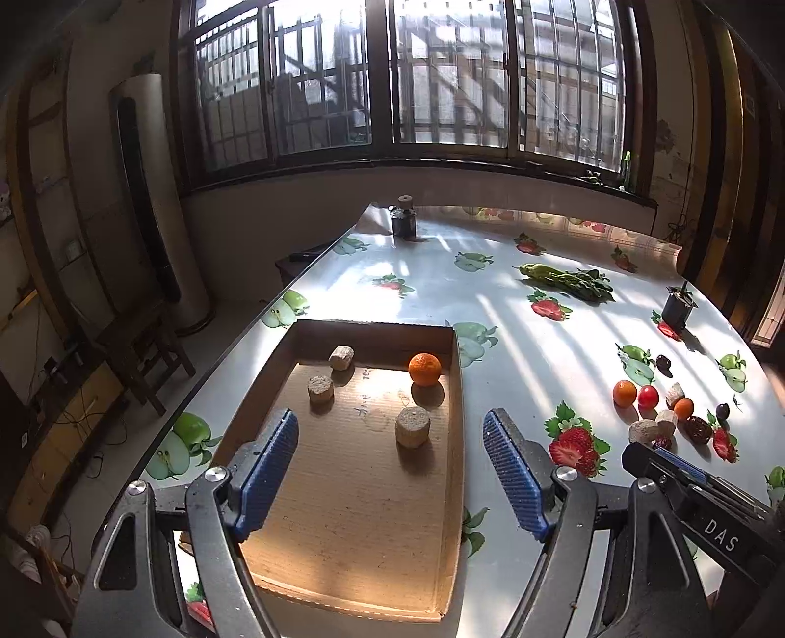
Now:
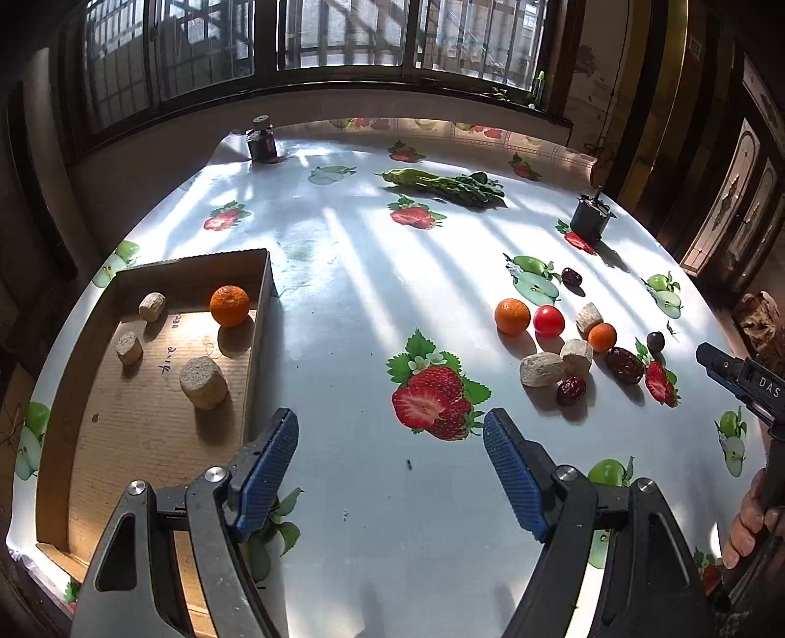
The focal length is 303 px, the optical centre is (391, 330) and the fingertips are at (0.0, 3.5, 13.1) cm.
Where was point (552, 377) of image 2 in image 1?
[650, 436]
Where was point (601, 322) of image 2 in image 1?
[683, 397]
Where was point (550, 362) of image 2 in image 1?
[650, 425]
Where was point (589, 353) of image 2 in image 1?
[675, 420]
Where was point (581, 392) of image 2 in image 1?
[668, 449]
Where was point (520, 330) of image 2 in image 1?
[629, 403]
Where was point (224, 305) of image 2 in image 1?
[426, 369]
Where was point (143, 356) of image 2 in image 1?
[334, 397]
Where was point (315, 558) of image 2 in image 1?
[492, 559]
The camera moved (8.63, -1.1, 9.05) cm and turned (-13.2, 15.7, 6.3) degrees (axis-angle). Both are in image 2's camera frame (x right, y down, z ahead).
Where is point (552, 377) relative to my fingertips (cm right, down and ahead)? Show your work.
In image 1: (650, 436)
Lens distortion: too large to triangulate
Estimated depth: about 20.9 cm
Right of the camera: about 12.5 cm
Down from the camera: about 3.6 cm
Offset = (right, down, depth) - fingertips = (12.5, 3.6, 20.9) - (0.0, 3.5, 13.1) = (12.5, 0.1, 7.8) cm
Between the fingers? no
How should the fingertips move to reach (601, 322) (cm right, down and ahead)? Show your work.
In image 1: (683, 397)
Lens distortion: too large to triangulate
Estimated depth: about 24.8 cm
Right of the camera: about 20.9 cm
Down from the camera: about -0.8 cm
Offset = (right, down, depth) - fingertips = (20.9, -0.8, 24.8) - (0.0, 3.5, 13.1) = (20.9, -4.3, 11.7) cm
Between the fingers? no
